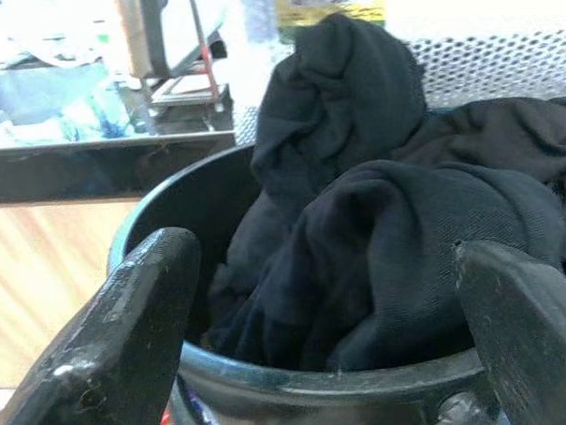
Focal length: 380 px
Where along the depth axis is the clothes near x=411, y=247, counting from the camera? In centimeters, please. Roughly 14.5 cm.
Depth estimate for pixel x=402, y=397, please. In centimeters, please. Roughly 13.4 cm.
Which has the lower depth value, pixel x=77, y=282 or pixel x=558, y=177? Pixel x=558, y=177.
What is the direct line distance between pixel x=558, y=177 and the clothes near x=411, y=247? In centimeters, please. Roughly 12.3 cm.
Pixel x=268, y=184: more than 20 cm from the lens or not? (Y/N) Y.
Is pixel x=462, y=65 more than 40 cm from where the picture was taken? (Y/N) N.
